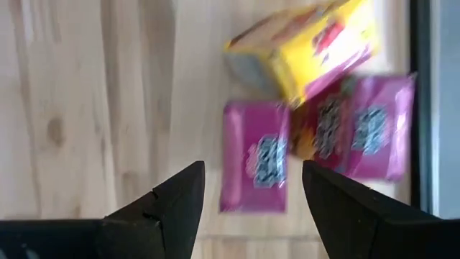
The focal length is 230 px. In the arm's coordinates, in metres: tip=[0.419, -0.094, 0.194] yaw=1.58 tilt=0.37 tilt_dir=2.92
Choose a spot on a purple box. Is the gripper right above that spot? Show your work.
Purple box: at (253, 156)
Spot straight below the gripper: (248, 161)
Error right in the image ≈ 0.002 m
Error up in the image ≈ 0.003 m
Image right, in the arm's axes = (cos(yaw), sin(yaw)) = (cos(1.58), sin(1.58)) = (-0.009, 1.000)
Image up, in the arm's axes = (-sin(yaw), cos(yaw)) = (-1.000, -0.009)
Move = error right × image right + error up × image up = 0.002 × (-0.009, 1.000) + 0.003 × (-1.000, -0.009) = (-0.003, 0.002) m
Target = tip + move = (0.419, -0.094) + (-0.003, 0.002) = (0.416, -0.092) m
Distance to move = √((-0.003)² + 0.002²) = 0.004 m
Lined up (within 0.02 m)? 0.004 < 0.02, so yes
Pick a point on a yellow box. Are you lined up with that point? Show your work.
Yellow box: at (305, 47)
Spot straight below the gripper: (248, 161)
Error right in the image ≈ 0.033 m
Error up in the image ≈ 0.067 m
Image right, in the arm's axes = (cos(yaw), sin(yaw)) = (cos(1.58), sin(1.58)) = (-0.009, 1.000)
Image up, in the arm's axes = (-sin(yaw), cos(yaw)) = (-1.000, -0.009)
Move = error right × image right + error up × image up = 0.033 × (-0.009, 1.000) + 0.067 × (-1.000, -0.009) = (-0.067, 0.032) m
Target = tip + move = (0.419, -0.094) + (-0.067, 0.032) = (0.352, -0.062) m
Distance to move = √((-0.067)² + 0.032²) = 0.074 m
Lined up (within 0.02 m)? 0.074 ≥ 0.02, so no
